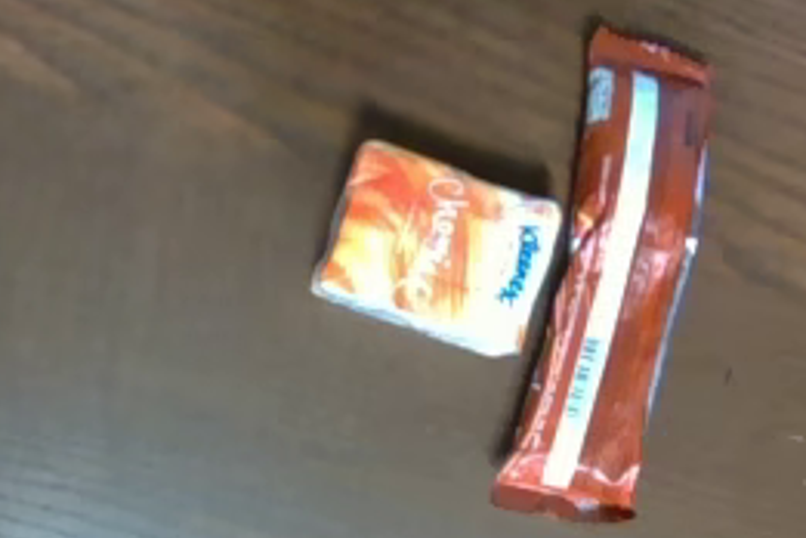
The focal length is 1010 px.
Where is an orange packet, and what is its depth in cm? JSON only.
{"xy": [572, 465], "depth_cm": 34.9}
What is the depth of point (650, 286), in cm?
34.3
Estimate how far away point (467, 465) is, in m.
0.37
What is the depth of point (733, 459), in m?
0.39
